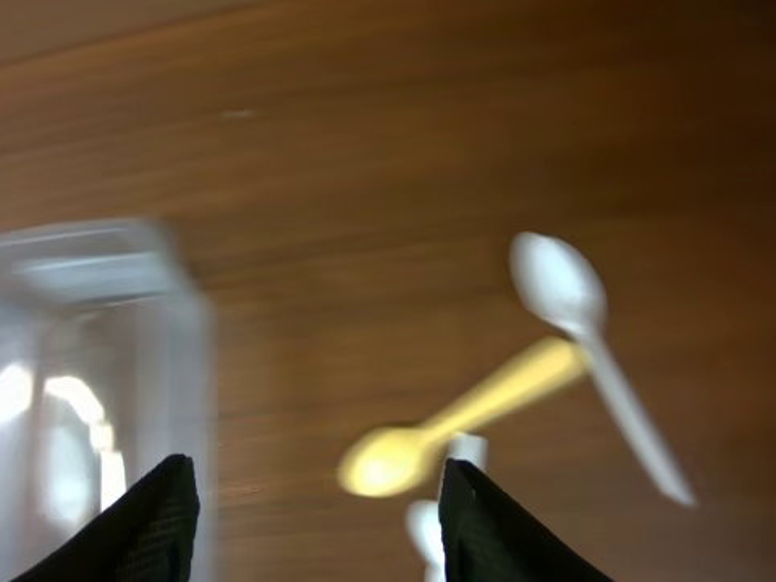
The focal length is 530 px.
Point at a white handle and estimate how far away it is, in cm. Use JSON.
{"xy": [636, 425], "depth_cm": 30.0}
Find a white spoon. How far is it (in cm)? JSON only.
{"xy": [553, 274], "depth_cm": 32.0}
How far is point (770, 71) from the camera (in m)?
0.357
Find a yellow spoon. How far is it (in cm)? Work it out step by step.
Pixel: (388, 461)
Edges: (342, 486), (583, 357)
Size in the image = sqrt((583 - 342)^2 + (486 - 357)^2) = 273 px
True size ≈ 16.4 cm
Distance from the camera = focal length * true size / size in the image = 530 * 16.4 / 273 = 31.8 cm
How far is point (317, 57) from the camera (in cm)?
40.9
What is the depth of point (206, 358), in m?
0.346
